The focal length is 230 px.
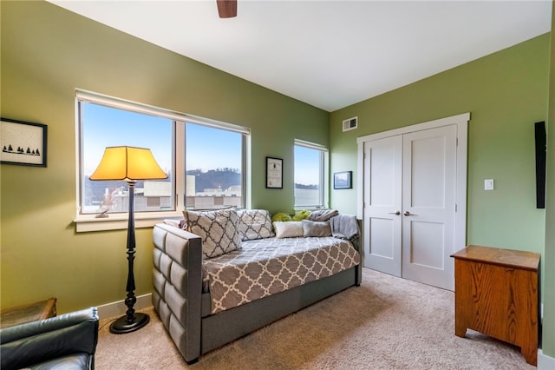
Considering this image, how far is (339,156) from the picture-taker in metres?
4.03

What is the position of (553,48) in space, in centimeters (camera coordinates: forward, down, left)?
(142, -83, -167)

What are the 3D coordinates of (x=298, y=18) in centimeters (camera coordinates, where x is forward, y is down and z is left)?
(200, -142, -18)

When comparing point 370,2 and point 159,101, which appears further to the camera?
point 159,101

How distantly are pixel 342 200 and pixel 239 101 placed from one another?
2.28m

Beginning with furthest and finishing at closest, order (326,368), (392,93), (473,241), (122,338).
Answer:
(392,93) → (473,241) → (122,338) → (326,368)

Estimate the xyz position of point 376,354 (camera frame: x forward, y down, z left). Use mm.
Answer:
(1629, 1178, -690)

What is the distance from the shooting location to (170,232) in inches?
72.2

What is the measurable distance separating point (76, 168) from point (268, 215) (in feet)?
6.48

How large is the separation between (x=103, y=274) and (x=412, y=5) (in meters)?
3.42

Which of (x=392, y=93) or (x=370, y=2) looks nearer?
(x=370, y=2)

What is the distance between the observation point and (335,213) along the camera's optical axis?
3.13 m

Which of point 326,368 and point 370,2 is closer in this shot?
point 326,368

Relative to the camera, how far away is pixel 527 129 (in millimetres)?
2248

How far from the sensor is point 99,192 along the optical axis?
7.13 feet

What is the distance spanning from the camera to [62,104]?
192 cm

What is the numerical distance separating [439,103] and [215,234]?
3021mm

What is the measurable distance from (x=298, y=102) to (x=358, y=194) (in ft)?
5.68

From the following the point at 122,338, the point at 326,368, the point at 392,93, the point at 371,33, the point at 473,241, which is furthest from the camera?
the point at 392,93

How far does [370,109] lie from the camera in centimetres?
359

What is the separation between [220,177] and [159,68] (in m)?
1.34

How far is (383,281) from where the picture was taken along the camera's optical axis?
9.87 feet

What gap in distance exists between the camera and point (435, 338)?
182 cm
